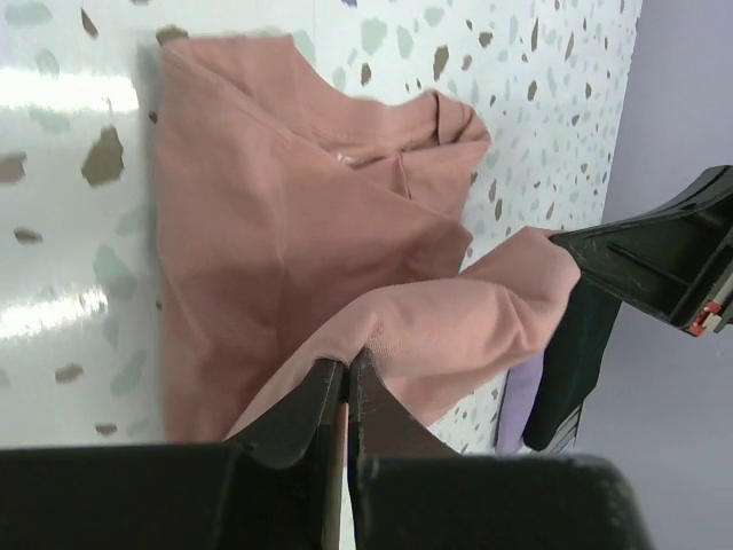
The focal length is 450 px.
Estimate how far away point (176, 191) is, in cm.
19.8
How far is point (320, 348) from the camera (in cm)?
13.4
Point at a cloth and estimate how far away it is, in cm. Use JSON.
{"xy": [525, 375], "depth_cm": 51.7}
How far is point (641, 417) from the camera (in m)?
0.709
